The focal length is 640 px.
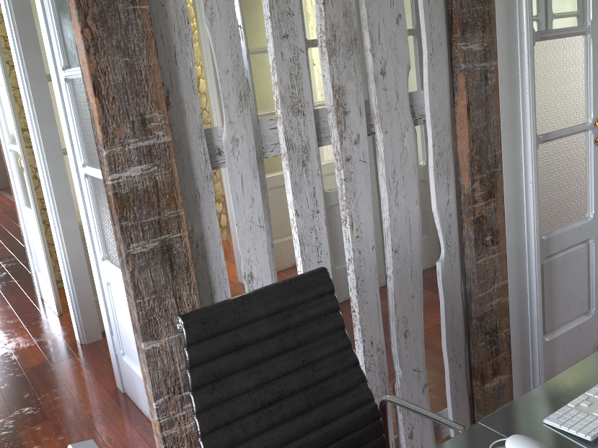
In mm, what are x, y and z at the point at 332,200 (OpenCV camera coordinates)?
(209, -147, 3928)

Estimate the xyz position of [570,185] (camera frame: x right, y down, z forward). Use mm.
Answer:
(1186, -167, 2755)

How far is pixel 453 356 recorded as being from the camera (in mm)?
2475

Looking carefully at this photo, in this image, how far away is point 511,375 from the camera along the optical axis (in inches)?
103

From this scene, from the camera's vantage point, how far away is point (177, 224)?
1718 mm

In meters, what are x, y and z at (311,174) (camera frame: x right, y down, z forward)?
(0.04, -0.15, 1.98)

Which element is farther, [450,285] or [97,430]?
[97,430]

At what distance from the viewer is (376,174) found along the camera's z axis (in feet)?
13.5

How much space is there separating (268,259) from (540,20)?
1.49 m

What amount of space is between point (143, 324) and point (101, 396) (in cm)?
181

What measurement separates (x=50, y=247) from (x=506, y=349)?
3695 mm

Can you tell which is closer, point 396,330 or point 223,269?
point 223,269

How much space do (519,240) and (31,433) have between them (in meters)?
2.37

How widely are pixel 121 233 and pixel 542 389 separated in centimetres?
110

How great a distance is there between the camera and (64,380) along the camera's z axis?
353cm

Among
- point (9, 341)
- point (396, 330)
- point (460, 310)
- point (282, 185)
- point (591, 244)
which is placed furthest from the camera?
point (282, 185)

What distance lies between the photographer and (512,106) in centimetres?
238

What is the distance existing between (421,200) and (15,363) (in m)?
2.75

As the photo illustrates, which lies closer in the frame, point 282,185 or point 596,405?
point 596,405

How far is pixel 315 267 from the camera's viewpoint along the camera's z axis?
6.72 ft

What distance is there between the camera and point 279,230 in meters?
4.78

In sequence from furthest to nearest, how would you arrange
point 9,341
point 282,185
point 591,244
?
point 282,185 > point 9,341 > point 591,244

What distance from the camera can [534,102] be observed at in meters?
2.41
